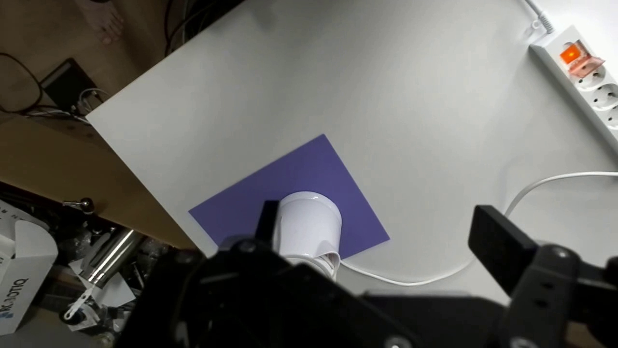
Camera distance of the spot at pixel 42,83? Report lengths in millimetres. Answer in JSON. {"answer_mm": 1398}
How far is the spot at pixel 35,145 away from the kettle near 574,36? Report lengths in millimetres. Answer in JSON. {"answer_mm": null}
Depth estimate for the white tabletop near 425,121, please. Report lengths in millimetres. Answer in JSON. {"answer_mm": 599}
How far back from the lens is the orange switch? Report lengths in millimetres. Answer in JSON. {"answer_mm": 503}
